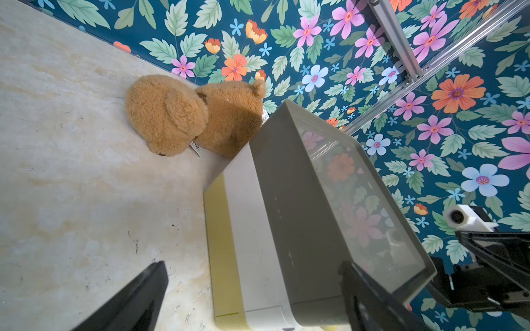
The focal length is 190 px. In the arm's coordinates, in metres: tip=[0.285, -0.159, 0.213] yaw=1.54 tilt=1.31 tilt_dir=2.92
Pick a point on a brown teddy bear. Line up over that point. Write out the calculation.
Brown teddy bear: pixel (197, 113)
Where the gripper would land: (152, 320)
Offset right in the image: about -0.047 m (measured parallel to the ground, though from here the point appears right of the landing spot)
Offset up in the image: about 0.206 m
Image right, in the arm's axes = (cos(yaw), sin(yaw)) = (cos(1.54), sin(1.54)) = (0.031, 1.000)
Image up, in the arm's axes = (-sin(yaw), cos(yaw)) = (-1.000, 0.031)
Move = offset right * image right + offset up * image up = -0.047 * (0.031, 1.000) + 0.206 * (-1.000, 0.031) = (-0.207, -0.041) m
Target = tip + move = (0.285, -0.159) + (-0.207, -0.041) = (0.078, -0.200) m
Distance to move = sqrt((-0.207)^2 + (-0.041)^2) = 0.211 m
Lined up already (within 0.02 m)? 0.211 >= 0.02, so no
